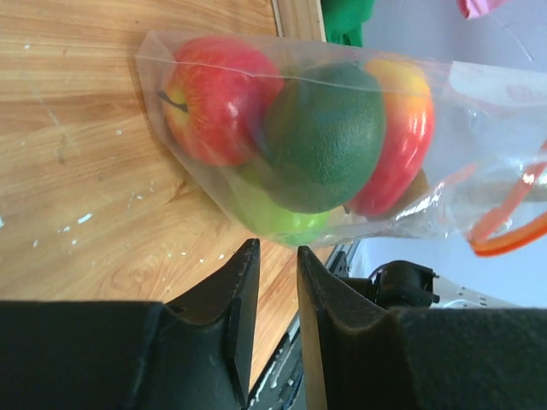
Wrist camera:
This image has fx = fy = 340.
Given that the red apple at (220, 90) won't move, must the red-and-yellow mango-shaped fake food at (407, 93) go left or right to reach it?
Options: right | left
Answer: left
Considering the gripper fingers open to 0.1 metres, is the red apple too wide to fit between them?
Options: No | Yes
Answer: No
